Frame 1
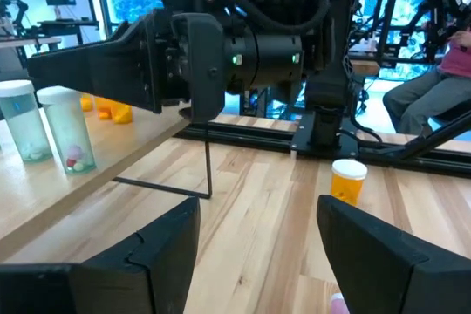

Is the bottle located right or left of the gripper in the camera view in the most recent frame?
left
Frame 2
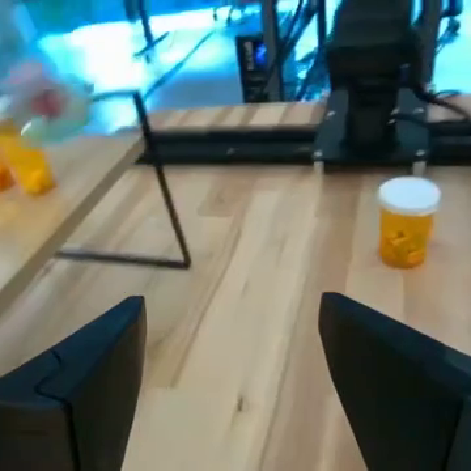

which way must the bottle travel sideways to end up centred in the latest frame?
right
